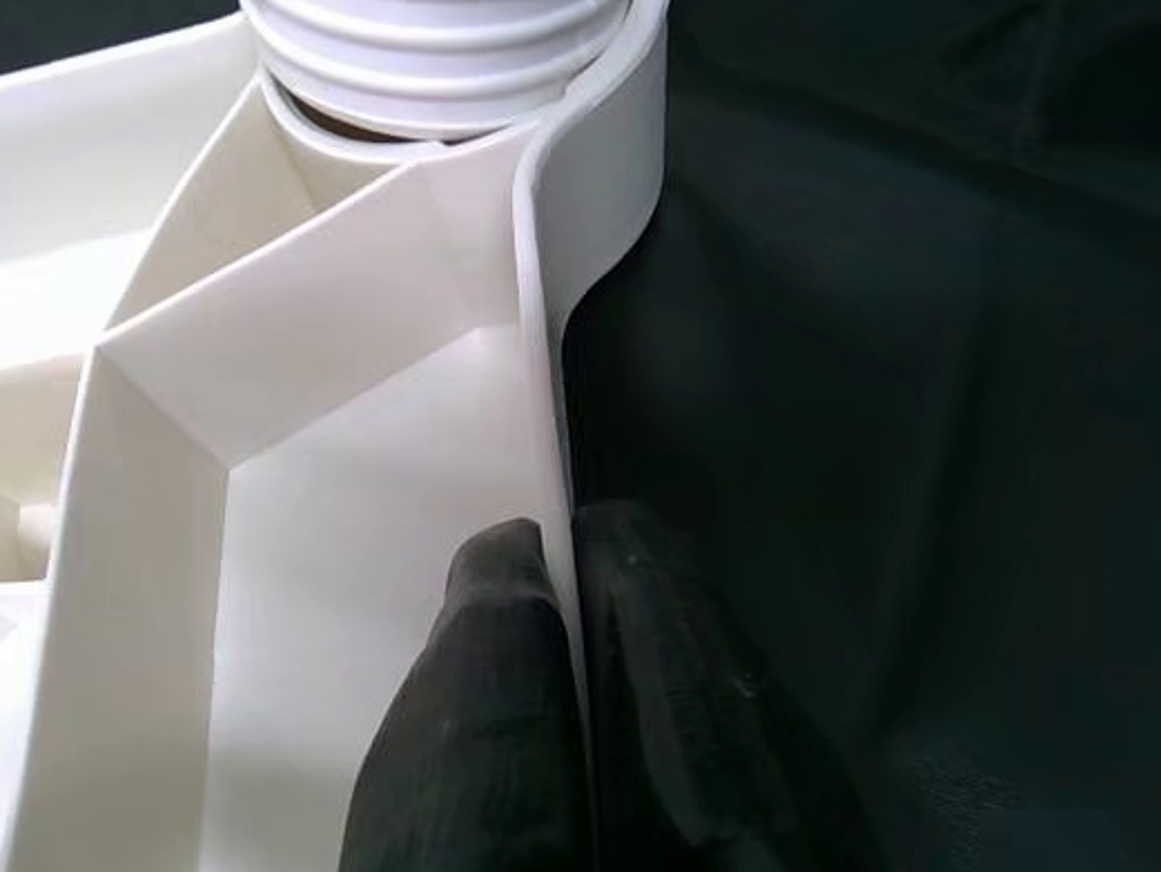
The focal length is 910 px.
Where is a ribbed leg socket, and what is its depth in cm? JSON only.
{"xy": [437, 30], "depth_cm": 9.6}
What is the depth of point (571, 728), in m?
0.064
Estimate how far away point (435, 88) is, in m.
0.105
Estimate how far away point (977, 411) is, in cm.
11.6
